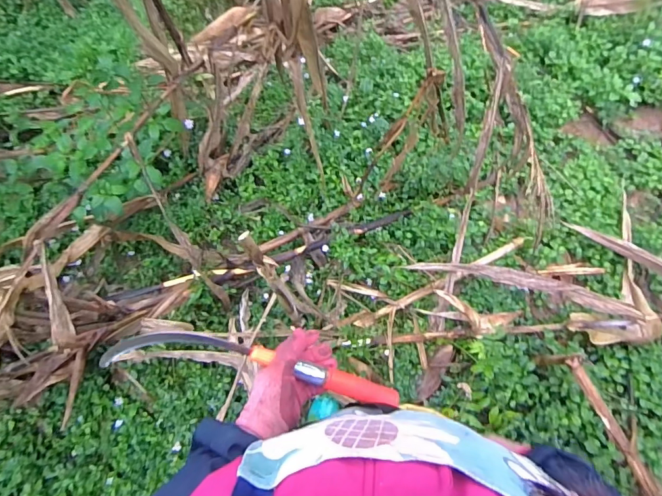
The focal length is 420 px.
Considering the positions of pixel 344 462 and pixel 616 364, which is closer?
pixel 344 462

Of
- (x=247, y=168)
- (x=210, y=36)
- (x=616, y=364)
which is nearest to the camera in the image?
(x=616, y=364)

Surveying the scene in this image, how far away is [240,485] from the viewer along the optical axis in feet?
0.858

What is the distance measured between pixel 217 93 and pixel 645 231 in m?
1.502

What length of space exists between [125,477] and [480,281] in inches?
47.17

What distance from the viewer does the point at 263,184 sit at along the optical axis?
1573 mm

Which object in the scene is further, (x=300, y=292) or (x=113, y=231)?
(x=113, y=231)

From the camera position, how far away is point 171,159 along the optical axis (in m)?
1.553

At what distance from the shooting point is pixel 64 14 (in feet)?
6.683

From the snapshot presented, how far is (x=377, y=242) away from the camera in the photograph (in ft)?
4.718

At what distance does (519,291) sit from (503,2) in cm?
147.7

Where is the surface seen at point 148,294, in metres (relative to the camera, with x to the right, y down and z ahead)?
(-0.549, 0.141, 1.267)

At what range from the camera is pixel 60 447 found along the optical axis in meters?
1.136

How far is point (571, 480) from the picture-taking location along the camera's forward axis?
46.5 cm

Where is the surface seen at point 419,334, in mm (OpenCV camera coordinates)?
(266, 258, 1256)

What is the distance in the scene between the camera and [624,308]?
1.181m

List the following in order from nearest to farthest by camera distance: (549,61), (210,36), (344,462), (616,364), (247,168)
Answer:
(344,462), (616,364), (210,36), (247,168), (549,61)

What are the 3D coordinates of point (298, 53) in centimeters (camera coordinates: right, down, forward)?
(-8.7, -52.1, 112.7)

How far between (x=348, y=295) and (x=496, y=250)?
534 mm

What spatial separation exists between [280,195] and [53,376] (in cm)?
86.8

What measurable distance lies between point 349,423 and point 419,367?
97.5cm

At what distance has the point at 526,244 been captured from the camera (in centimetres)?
139.9

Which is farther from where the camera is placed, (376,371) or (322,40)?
(322,40)
